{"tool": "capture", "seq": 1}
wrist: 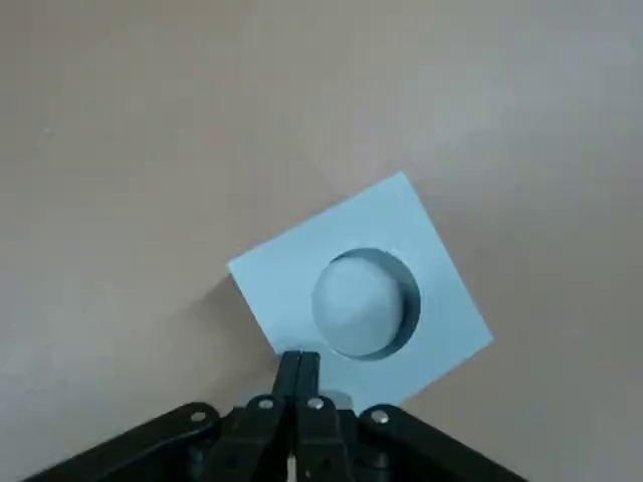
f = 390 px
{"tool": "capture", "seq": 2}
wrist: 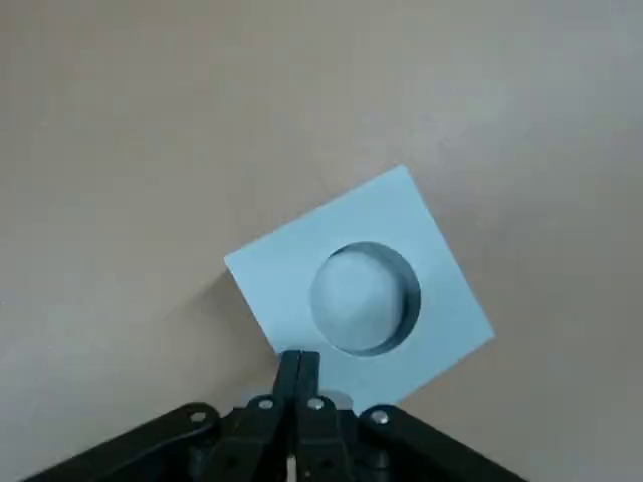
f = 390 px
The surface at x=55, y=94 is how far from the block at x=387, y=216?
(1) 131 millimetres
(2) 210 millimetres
2

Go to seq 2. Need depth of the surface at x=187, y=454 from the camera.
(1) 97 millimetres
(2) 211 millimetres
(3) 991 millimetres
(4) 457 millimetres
1

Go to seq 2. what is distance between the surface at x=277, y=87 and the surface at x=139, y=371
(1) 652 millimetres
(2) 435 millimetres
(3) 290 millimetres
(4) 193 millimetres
4

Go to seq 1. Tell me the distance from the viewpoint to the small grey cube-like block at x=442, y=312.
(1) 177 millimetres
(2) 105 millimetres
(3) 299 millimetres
1

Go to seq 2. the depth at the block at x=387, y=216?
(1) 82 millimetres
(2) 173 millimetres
2

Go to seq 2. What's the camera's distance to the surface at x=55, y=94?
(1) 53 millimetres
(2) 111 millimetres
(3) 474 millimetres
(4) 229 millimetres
4

